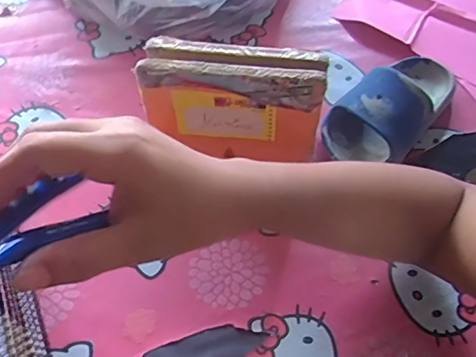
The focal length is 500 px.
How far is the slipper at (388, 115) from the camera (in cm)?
49.1
